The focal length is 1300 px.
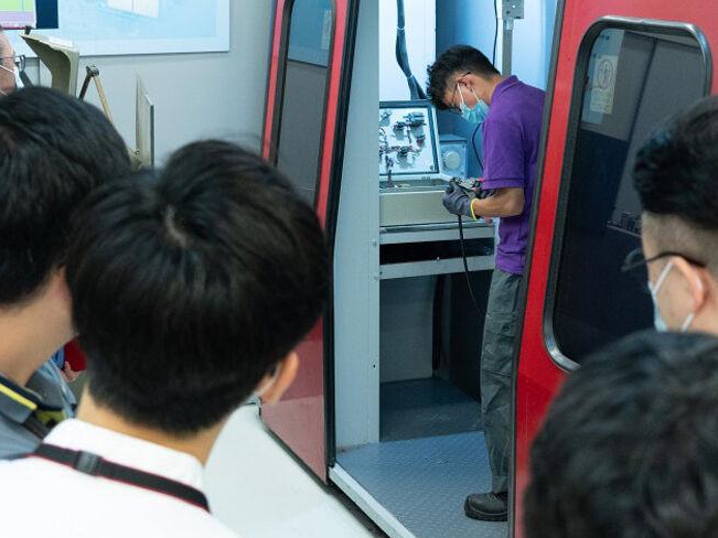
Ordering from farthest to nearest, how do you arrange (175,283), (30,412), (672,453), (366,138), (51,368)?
1. (366,138)
2. (51,368)
3. (30,412)
4. (175,283)
5. (672,453)

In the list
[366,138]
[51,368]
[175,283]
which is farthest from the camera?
[366,138]

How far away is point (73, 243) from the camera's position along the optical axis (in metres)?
1.30

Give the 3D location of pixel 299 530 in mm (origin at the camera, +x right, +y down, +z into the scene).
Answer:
(-206, 906, 4508)

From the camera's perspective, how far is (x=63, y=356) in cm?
301

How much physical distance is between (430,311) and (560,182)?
2631mm

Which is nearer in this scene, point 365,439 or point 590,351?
point 590,351

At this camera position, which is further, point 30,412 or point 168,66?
point 168,66

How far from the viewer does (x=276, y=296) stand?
127 cm

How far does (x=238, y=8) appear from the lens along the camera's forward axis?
5562mm

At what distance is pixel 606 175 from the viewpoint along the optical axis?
9.98 ft

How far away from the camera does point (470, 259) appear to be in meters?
5.32

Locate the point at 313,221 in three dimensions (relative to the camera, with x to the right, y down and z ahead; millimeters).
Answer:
(-46, -49, 1324)

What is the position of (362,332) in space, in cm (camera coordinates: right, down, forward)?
(1, 25, 505)

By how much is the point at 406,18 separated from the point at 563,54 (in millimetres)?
2517

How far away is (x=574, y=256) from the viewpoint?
316 cm

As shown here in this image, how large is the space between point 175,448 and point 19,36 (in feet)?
14.0

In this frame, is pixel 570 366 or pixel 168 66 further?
pixel 168 66

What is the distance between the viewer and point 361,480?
4.79 metres

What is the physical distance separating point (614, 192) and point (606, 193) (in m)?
0.03

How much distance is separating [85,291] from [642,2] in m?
1.91

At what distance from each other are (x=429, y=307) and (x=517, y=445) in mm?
2337

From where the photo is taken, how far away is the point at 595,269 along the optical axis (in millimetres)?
3093
